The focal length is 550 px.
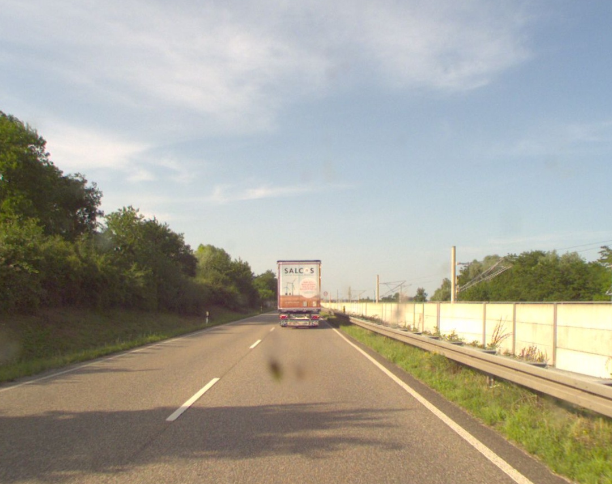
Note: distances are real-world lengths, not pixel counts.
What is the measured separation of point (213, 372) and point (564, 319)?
62.4ft

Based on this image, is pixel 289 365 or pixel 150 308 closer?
pixel 289 365

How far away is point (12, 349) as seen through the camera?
16.3 m

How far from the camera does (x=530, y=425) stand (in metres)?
6.38

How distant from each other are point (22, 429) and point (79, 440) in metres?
1.08

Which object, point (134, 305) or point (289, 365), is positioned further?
point (134, 305)

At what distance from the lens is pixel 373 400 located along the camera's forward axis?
8655 millimetres

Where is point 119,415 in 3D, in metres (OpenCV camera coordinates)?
(-2.64, 2.41, 7.42)

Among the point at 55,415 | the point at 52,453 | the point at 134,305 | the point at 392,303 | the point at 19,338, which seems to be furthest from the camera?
the point at 392,303

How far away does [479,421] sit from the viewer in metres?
6.97

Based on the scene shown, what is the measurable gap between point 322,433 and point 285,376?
5286 millimetres

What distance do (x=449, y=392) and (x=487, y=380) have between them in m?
1.31

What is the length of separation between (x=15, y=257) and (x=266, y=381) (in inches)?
673

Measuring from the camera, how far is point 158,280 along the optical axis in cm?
4210

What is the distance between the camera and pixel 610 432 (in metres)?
5.62

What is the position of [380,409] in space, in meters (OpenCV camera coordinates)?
(1.07, 2.42, 7.85)

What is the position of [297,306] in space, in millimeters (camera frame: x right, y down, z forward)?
(-606, 3789, 31905)

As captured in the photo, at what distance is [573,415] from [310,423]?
341 centimetres

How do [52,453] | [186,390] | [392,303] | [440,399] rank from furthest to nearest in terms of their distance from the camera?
[392,303] > [186,390] > [440,399] > [52,453]

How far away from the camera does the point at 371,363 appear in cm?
1398

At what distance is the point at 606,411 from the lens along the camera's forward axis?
5.26 m

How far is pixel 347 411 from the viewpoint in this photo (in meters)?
7.62

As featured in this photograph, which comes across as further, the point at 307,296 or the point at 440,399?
the point at 307,296
